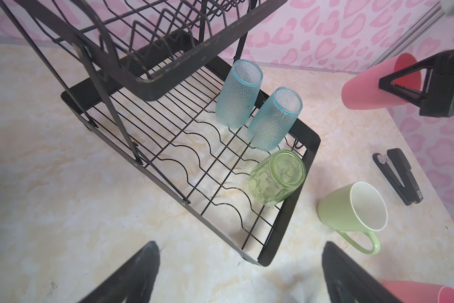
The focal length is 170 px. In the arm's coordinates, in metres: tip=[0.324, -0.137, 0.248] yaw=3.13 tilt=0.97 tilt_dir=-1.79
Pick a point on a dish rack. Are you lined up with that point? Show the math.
Dish rack: at (152, 125)
Going straight down, the gripper lands at: (197, 249)
Gap right in the picture ≈ -0.110 m
Gap up in the picture ≈ 0.208 m
Picture right, in the arm's axes = (cos(yaw), sin(yaw)) = (cos(3.13), sin(3.13)) = (-1.000, 0.012)
Picture up, in the arm's axes = (-sin(yaw), cos(yaw)) = (-0.012, -1.000)
Move = gap right × picture right + gap up × picture up = -0.110 × (-1.000, 0.012) + 0.208 × (-0.012, -1.000) = (0.108, -0.209) m
New position = tip + move = (0.324, -0.137) + (0.108, -0.209) = (0.432, -0.346) m
Distance to move = √(0.108² + (-0.209)²) = 0.235 m
Lined up (within 0.02 m)? 0.235 ≥ 0.02, so no
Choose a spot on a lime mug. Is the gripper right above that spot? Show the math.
Lime mug: at (351, 209)
Going straight down, the gripper lands at: (197, 249)
Gap right in the picture ≈ 0.251 m
Gap up in the picture ≈ 0.055 m
Picture right, in the arm's axes = (cos(yaw), sin(yaw)) = (cos(3.13), sin(3.13)) = (-1.000, 0.012)
Picture up, in the arm's axes = (-sin(yaw), cos(yaw)) = (-0.012, -1.000)
Move = gap right × picture right + gap up × picture up = 0.251 × (-1.000, 0.012) + 0.055 × (-0.012, -1.000) = (-0.252, -0.052) m
New position = tip + move = (0.324, -0.137) + (-0.252, -0.052) = (0.072, -0.189) m
Distance to move = √((-0.252)² + (-0.052)²) = 0.257 m
Lined up (within 0.02 m)? 0.257 ≥ 0.02, so no
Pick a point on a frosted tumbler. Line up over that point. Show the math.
Frosted tumbler: at (237, 97)
Going straight down, the gripper lands at: (197, 249)
Gap right in the picture ≈ 0.039 m
Gap up in the picture ≈ 0.231 m
Picture right, in the arm's axes = (cos(yaw), sin(yaw)) = (cos(3.13), sin(3.13)) = (-1.000, 0.012)
Picture up, in the arm's axes = (-sin(yaw), cos(yaw)) = (-0.012, -1.000)
Move = gap right × picture right + gap up × picture up = 0.039 × (-1.000, 0.012) + 0.231 × (-0.012, -1.000) = (-0.042, -0.231) m
New position = tip + move = (0.324, -0.137) + (-0.042, -0.231) = (0.282, -0.368) m
Distance to move = √((-0.042)² + (-0.231)²) = 0.235 m
Lined up already (within 0.02 m)? 0.235 ≥ 0.02, so no
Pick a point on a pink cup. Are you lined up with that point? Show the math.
Pink cup: at (418, 294)
Going straight down, the gripper lands at: (197, 249)
Gap right in the picture ≈ 0.386 m
Gap up in the picture ≈ -0.072 m
Picture right, in the arm's axes = (cos(yaw), sin(yaw)) = (cos(3.13), sin(3.13)) = (-1.000, 0.012)
Picture up, in the arm's axes = (-sin(yaw), cos(yaw)) = (-0.012, -1.000)
Move = gap right × picture right + gap up × picture up = 0.386 × (-1.000, 0.012) + (-0.072) × (-0.012, -1.000) = (-0.385, 0.077) m
New position = tip + move = (0.324, -0.137) + (-0.385, 0.077) = (-0.061, -0.060) m
Distance to move = √((-0.385)² + 0.077²) = 0.393 m
Lined up (within 0.02 m)? 0.393 ≥ 0.02, so no
